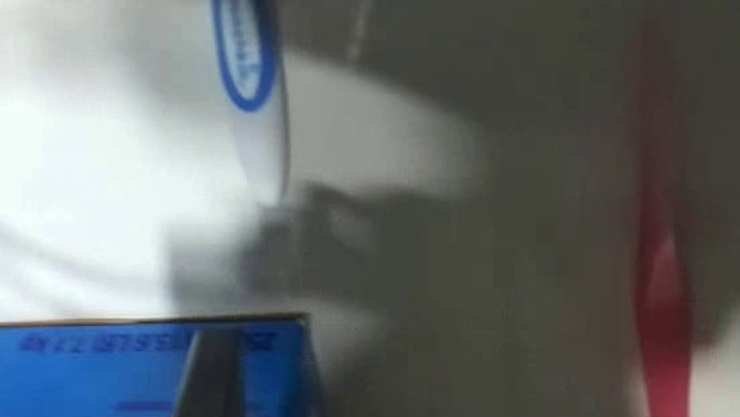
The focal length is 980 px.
> From the camera's point of view, is the spot at (24, 342) more than 15 centimetres away? Return a boolean.
True
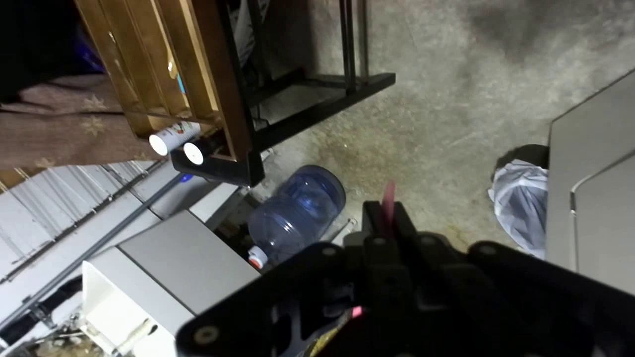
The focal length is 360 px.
> From the camera's point of view, is the spot at (107, 303) more than 200 centimetres away? Return a boolean.
False
